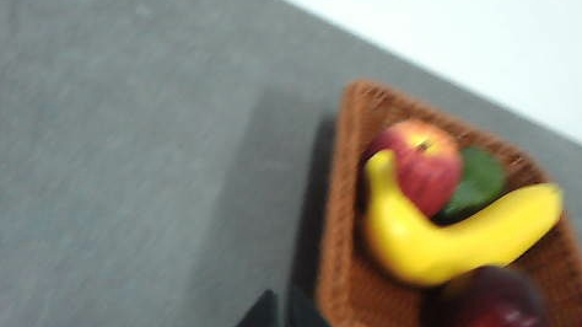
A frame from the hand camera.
Looking at the image, is the plum seen at [489, 320] situated on the gripper's left or right? Reply in plain English.
The plum seen at [489, 320] is positioned to the gripper's right.

From the fingertips, how far forward (along the gripper axis) is the plum seen at [489, 320]? (in mm) Reply in plain English.
In the pointing direction, the distance still to close between the jaws and the plum seen at [489, 320] is 155 millimetres.

